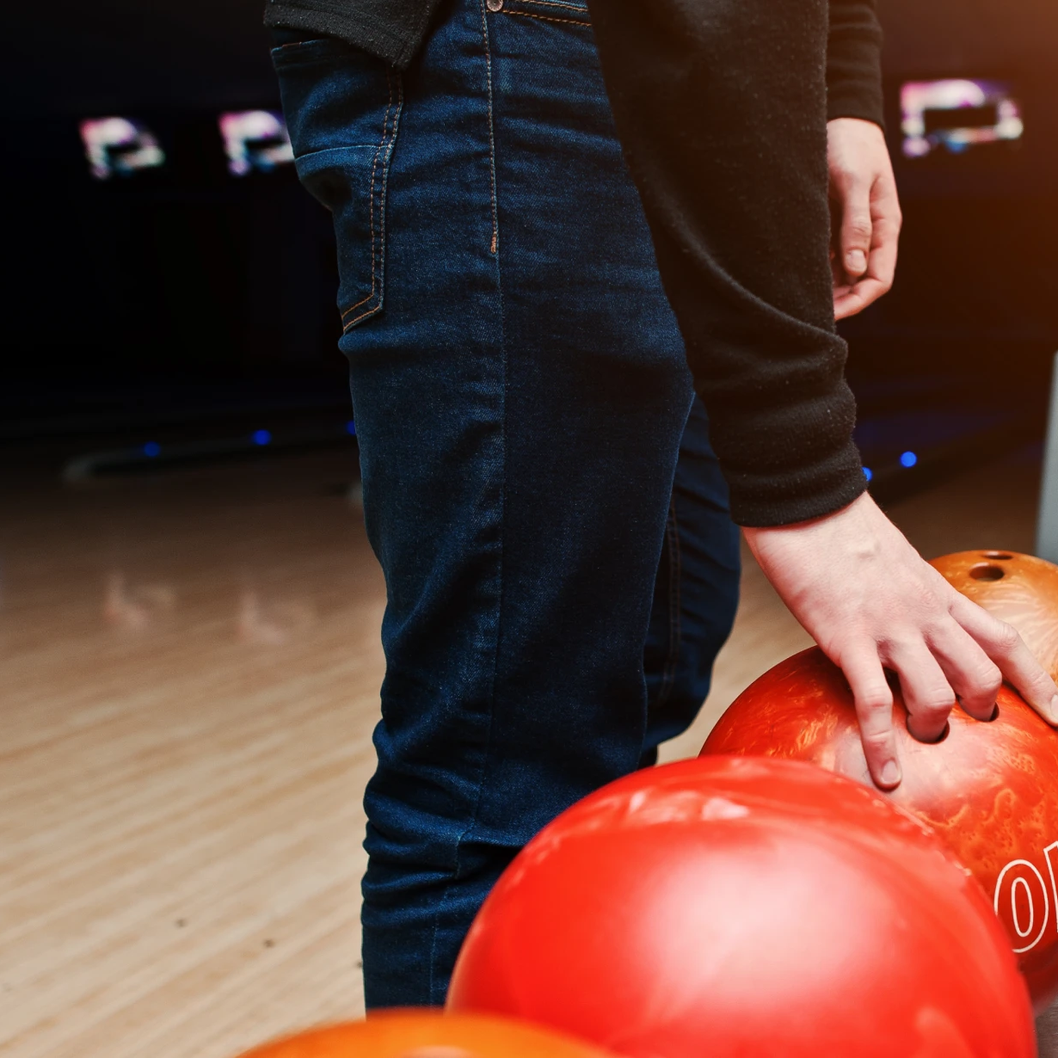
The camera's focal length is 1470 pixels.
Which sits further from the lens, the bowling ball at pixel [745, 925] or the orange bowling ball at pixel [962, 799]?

orange bowling ball

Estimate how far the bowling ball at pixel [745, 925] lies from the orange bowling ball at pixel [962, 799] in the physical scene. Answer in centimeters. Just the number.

22.4

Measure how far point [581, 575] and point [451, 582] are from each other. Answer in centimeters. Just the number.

6.8

